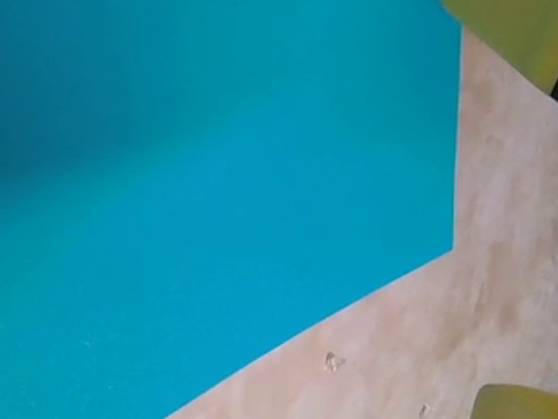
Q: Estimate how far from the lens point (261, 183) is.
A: Approximately 15.4 centimetres
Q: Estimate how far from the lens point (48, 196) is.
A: Approximately 10.6 centimetres
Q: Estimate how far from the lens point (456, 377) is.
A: Approximately 28.2 centimetres
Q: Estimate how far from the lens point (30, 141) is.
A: Approximately 10.1 centimetres
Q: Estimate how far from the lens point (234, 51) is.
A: Approximately 13.8 centimetres
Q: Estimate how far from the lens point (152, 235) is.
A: Approximately 12.8 centimetres
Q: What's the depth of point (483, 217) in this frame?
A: Approximately 27.5 centimetres
